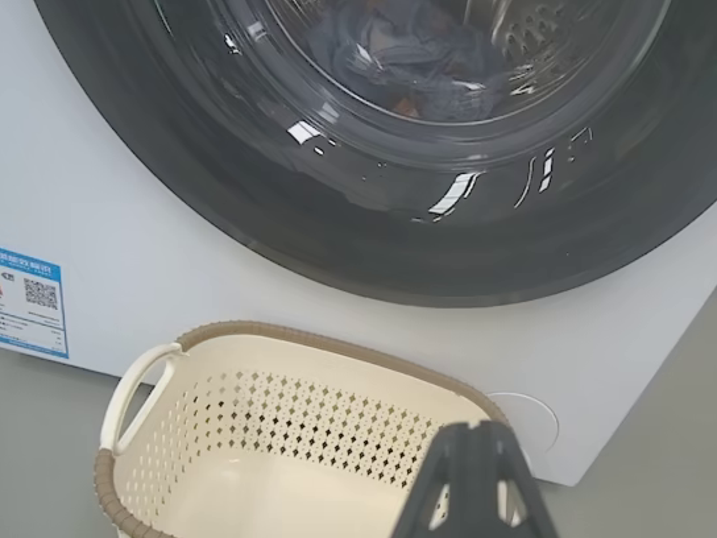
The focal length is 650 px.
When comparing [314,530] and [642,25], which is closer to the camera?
[642,25]

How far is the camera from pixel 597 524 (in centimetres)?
60.3

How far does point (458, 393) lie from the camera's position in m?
0.540

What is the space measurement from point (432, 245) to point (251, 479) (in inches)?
11.23

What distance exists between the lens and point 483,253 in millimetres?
437

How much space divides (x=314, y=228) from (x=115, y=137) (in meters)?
0.147

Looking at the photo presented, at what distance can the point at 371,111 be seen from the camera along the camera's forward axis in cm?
46.5

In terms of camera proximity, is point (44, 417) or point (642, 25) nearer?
point (642, 25)

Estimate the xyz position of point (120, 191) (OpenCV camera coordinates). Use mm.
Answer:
(-165, -53, 503)

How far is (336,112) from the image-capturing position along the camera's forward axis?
1.510 feet

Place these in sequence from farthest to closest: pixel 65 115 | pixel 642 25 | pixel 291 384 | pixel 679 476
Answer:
1. pixel 679 476
2. pixel 291 384
3. pixel 65 115
4. pixel 642 25

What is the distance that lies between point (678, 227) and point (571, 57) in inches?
5.22

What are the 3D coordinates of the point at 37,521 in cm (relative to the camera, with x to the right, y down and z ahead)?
(-24.0, 19.2, 51.9)

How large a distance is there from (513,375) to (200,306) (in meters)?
0.267

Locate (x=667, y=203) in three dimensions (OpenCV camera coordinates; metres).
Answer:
(0.200, -0.044, 0.392)

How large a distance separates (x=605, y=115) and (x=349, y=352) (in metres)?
0.281

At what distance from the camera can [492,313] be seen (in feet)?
1.678

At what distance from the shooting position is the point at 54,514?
0.525m

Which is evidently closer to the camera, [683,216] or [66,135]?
[683,216]

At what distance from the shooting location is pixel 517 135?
1.451 ft

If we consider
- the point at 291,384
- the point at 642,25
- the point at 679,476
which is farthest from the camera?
the point at 679,476

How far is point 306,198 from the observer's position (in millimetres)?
447

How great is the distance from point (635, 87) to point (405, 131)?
0.526ft
